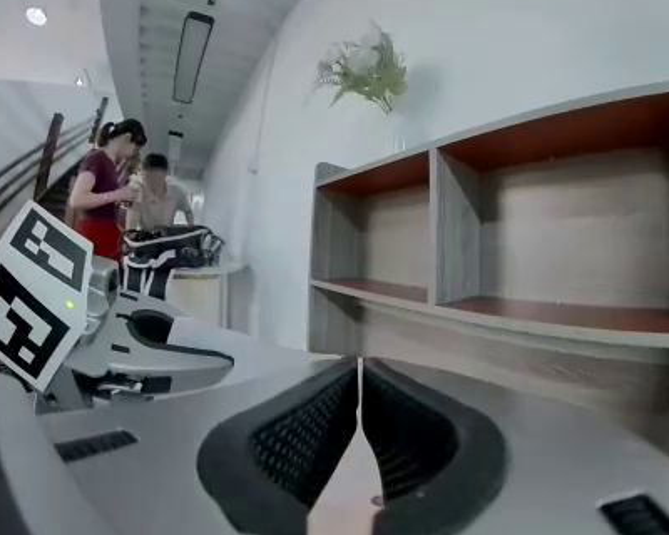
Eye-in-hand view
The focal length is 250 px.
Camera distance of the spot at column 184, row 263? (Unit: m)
Estimated at 0.848 m.

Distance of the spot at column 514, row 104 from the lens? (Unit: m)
It's about 0.304 m away.

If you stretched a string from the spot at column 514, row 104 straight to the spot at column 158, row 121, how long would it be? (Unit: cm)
438.1 cm

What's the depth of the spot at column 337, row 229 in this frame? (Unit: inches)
Somewhere near 23.4 in.

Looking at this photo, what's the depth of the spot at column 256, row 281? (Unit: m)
It's about 1.345 m away.

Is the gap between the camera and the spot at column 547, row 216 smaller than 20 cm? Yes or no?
No.

